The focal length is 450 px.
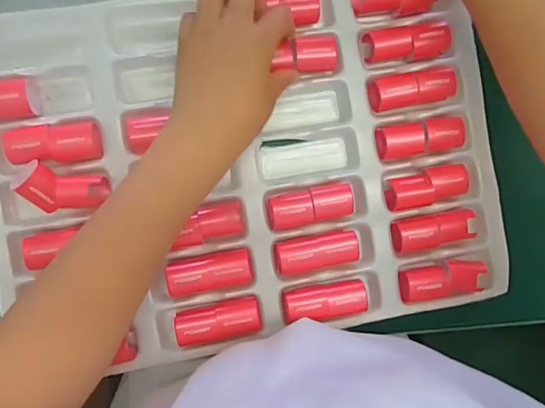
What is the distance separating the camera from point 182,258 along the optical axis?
0.389m

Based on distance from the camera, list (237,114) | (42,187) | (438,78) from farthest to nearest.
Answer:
(438,78)
(42,187)
(237,114)

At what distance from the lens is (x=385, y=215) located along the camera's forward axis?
41.0 centimetres

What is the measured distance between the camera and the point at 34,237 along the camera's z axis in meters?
0.366

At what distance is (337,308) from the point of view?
0.389 m

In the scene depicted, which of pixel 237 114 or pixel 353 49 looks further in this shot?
pixel 353 49

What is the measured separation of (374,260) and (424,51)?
19.8 cm

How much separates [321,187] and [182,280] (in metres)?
0.146

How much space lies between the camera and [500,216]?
41.8 cm

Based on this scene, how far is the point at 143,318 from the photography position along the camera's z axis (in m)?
0.388

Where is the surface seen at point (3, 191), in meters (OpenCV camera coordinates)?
(-0.230, -0.011, 0.380)

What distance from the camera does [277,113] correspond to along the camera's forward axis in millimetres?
409

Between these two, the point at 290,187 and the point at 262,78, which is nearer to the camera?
the point at 262,78

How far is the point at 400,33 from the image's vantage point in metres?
0.397

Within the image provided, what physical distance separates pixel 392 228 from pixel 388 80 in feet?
0.441

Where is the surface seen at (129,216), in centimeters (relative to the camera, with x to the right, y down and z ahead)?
(-9.4, 0.9, 29.2)

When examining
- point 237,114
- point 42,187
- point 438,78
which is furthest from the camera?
point 438,78

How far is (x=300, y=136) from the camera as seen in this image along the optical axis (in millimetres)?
408

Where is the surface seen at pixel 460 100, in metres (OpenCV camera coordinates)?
(0.176, -0.097, 0.420)

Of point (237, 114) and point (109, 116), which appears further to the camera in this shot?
point (109, 116)

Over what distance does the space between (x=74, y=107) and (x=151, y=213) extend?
169 mm

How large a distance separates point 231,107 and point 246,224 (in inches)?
4.62

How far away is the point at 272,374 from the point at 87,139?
0.240 metres
